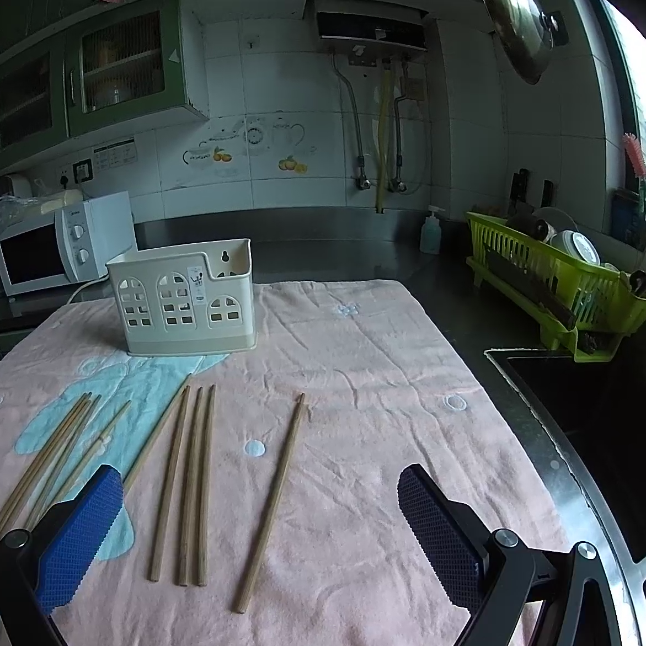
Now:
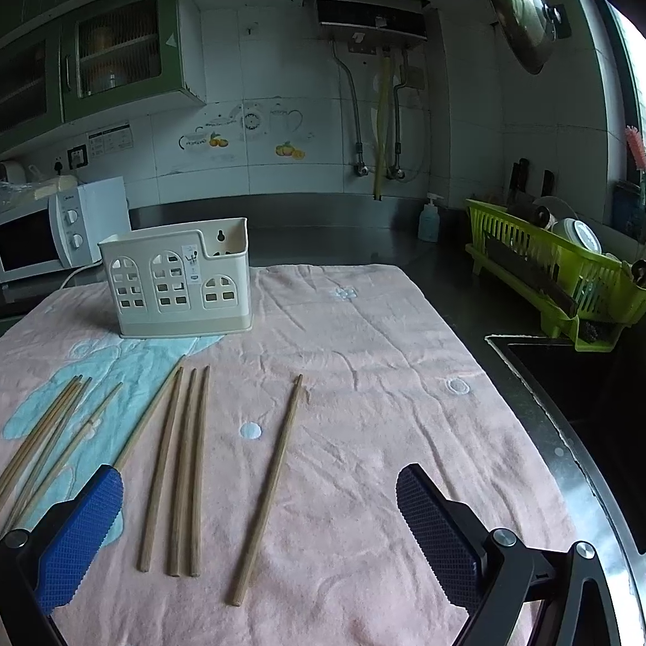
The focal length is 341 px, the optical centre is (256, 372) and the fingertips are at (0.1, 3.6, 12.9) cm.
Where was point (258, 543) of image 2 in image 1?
[262, 555]
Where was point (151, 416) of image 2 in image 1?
[160, 433]
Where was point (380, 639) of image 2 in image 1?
[375, 644]
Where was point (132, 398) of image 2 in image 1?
[140, 415]
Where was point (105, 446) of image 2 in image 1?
[116, 462]
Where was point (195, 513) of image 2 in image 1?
[202, 526]
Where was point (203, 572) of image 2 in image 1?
[210, 582]
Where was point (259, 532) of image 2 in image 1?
[262, 545]
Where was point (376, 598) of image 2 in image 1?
[372, 606]
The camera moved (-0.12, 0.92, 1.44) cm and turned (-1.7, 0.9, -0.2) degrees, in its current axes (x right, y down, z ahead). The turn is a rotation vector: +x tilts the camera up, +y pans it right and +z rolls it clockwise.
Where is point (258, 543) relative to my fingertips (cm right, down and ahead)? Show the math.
Same point in image 1: (262, 555)
Lens distortion: too large to triangulate
Depth by eye: about 21.3 cm
Right of the camera: about 0.2 cm
Down from the camera: about 11.7 cm
From the fingertips = (right, down, depth) - fingertips = (0.2, 11.7, 21.3) - (0.1, 3.6, 12.9) = (0.1, 8.1, 8.4) cm
Is that point where the fingertips would close? no
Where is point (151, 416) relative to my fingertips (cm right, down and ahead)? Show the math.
Same point in image 1: (160, 433)
Lens distortion: small
Without the rotation = (160, 433) rotated by (1.7, -0.9, 0.2) degrees = (154, 423)
Disparity in y = 423 - 416 = 7 px, too small to triangulate
Depth by eye: about 32.8 cm
Right of the camera: about -10.5 cm
Down from the camera: about 4.4 cm
From the fingertips = (right, down, depth) - fingertips = (-10.5, 4.4, 32.8) - (0.1, 3.6, 12.9) = (-10.6, 0.8, 19.9) cm
Is that point where the fingertips would close? no
